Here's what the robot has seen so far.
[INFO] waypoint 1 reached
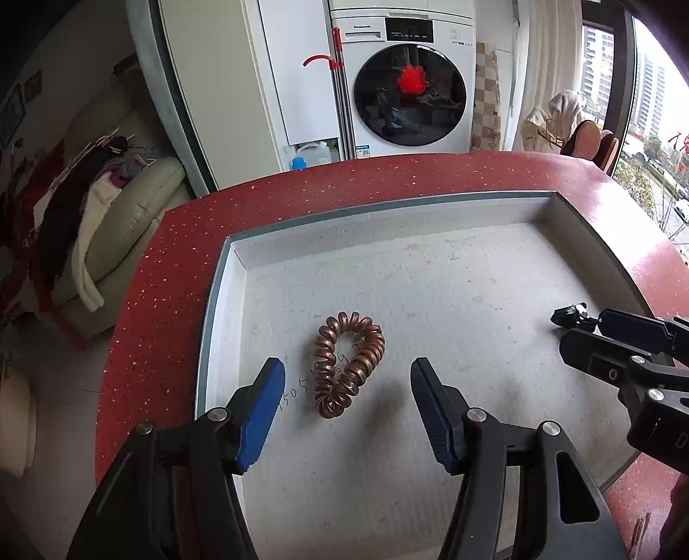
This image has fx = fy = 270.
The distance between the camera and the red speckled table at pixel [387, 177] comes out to eleven inches.
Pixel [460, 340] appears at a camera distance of six inches.
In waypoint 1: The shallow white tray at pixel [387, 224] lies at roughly seven inches from the camera.
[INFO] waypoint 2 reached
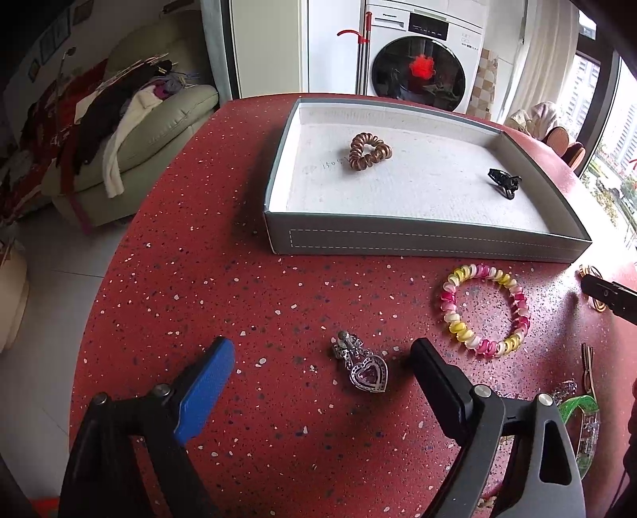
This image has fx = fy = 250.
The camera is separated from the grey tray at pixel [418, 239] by five inches.
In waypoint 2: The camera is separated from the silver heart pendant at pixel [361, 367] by four inches.
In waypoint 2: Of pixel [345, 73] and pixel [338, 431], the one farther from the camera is pixel [345, 73].
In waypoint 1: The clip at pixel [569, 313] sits five inches from the camera.
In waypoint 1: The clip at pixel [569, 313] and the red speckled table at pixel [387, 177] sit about nine inches from each other.
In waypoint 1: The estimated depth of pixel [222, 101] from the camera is twenty-four inches.
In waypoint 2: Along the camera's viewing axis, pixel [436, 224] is five inches out.
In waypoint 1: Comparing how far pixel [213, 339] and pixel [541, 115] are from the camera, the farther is pixel [541, 115].
